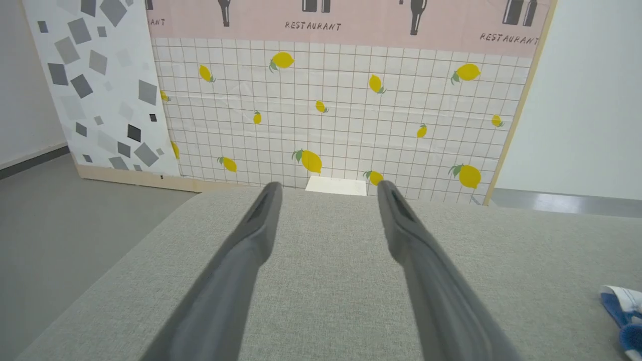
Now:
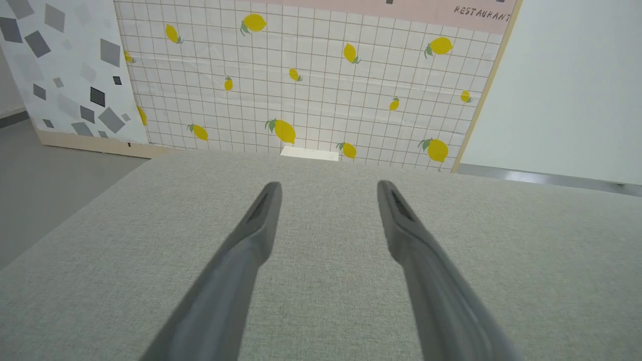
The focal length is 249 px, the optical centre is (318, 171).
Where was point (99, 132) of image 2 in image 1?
[134, 166]
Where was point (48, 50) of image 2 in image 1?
[90, 91]
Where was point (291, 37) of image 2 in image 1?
[318, 72]
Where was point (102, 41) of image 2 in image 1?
[140, 82]
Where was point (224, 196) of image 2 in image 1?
hidden
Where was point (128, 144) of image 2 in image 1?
[161, 177]
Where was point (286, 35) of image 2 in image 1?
[312, 70]
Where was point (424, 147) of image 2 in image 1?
[455, 173]
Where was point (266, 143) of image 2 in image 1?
[293, 173]
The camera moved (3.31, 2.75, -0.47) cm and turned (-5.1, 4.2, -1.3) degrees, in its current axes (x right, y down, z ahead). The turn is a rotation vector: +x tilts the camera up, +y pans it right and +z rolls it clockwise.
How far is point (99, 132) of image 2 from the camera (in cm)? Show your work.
Match in image 1: (134, 166)
Lens distortion: small
With the camera's turn undone = (134, 166) rotated by (5.1, -4.2, 1.3) degrees = (103, 138)
Disparity in y = 138 − 132 = 6 px, too small to triangulate
Estimated depth ≈ 103.4 cm
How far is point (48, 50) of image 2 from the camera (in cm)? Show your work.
Match in image 1: (90, 91)
Lens distortion: too large to triangulate
Estimated depth ≈ 86.5 cm
